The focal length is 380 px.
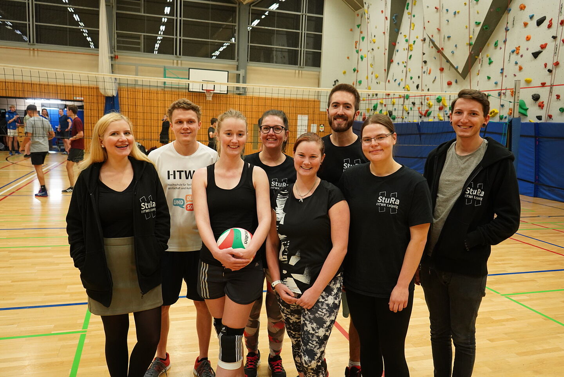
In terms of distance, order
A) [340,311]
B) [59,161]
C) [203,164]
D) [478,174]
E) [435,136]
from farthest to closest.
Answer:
[59,161] → [435,136] → [340,311] → [203,164] → [478,174]

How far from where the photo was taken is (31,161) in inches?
303

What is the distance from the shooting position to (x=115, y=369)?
2.20 m

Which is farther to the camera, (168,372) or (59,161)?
(59,161)

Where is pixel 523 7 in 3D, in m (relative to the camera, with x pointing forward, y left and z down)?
(8.60, -5.43, -4.06)

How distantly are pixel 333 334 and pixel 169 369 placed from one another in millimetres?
1403

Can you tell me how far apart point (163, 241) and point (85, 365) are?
1330 mm

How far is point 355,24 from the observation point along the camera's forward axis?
16.2 meters

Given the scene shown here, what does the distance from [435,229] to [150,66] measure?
591 inches

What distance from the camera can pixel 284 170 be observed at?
102 inches

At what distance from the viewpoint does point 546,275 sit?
15.7ft

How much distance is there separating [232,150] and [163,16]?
1517cm

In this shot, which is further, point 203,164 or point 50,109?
point 50,109

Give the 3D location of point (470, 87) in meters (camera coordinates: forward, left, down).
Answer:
(10.09, -4.96, -2.66)

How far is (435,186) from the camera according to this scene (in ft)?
7.36

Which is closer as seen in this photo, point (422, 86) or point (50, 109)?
point (422, 86)

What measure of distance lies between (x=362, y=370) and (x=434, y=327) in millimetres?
504

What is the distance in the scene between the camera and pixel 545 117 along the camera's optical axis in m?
8.55

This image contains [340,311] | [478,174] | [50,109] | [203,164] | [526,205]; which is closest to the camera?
[478,174]

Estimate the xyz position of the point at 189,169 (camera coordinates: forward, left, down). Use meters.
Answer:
(2.63, 0.64, -0.13)

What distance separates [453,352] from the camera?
326cm

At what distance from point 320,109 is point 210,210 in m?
12.6

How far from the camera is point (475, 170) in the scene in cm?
210
